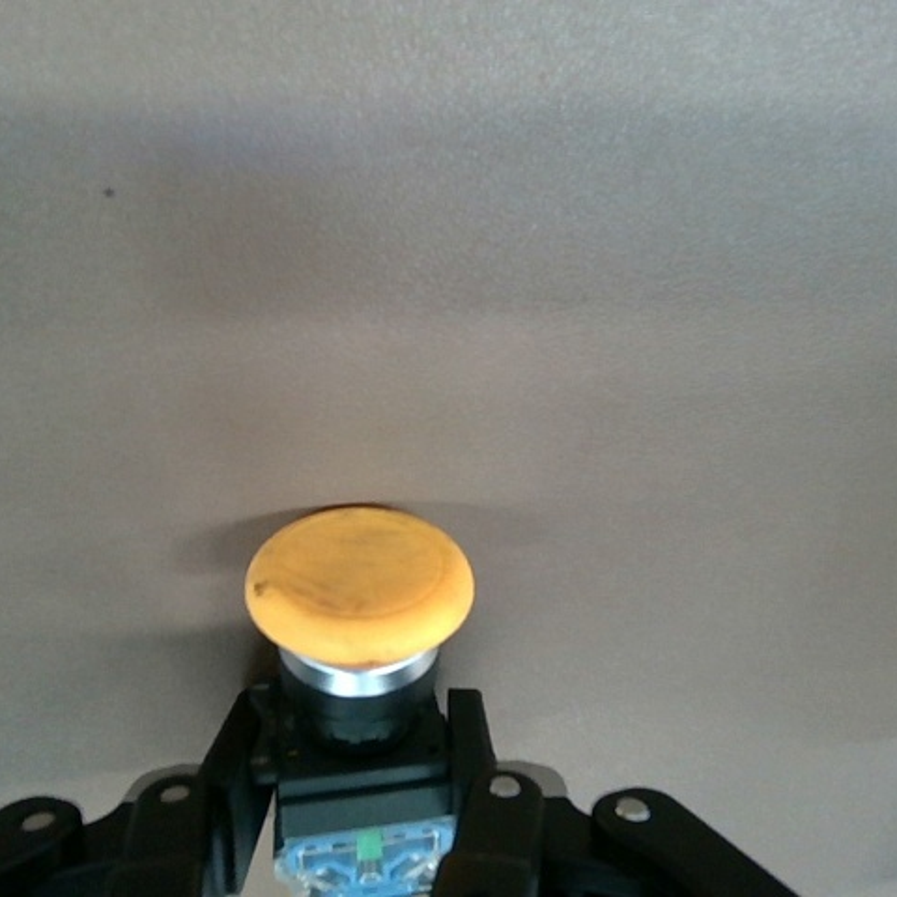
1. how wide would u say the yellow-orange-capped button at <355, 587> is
Around 1.6 inches.
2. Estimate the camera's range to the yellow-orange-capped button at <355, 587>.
Around 4.8 inches.
